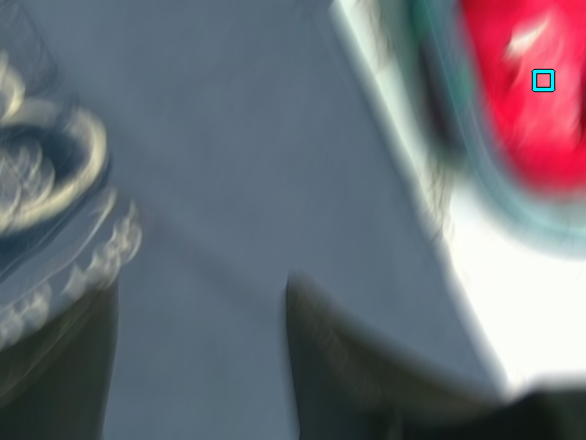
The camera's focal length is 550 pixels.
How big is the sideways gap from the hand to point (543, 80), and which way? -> right by 15.0 centimetres
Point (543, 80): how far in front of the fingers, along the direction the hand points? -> 12.0 centimetres
